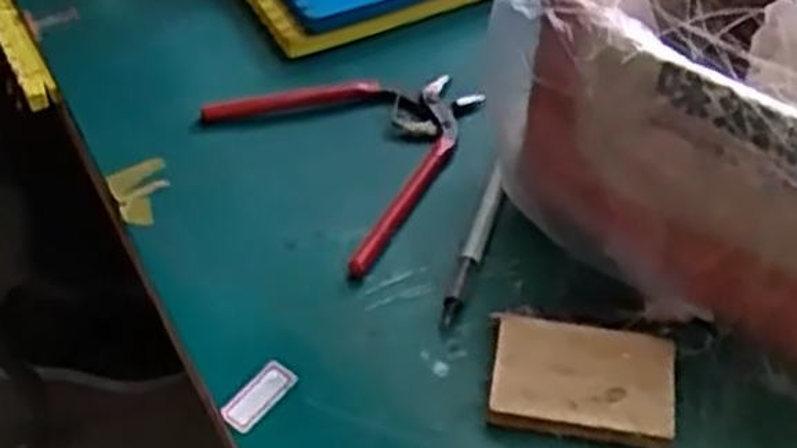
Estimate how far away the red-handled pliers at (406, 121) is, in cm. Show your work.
Edges: (204, 104), (367, 275)
Actual size across the view: about 12.1 cm
Size in pixels = sqrt((367 - 204)^2 + (275 - 104)^2) = 236 px
Focal length: about 1090 px
Depth = focal length * actual size / size in pixels = 1090 * 12.1 / 236 = 55.9 cm
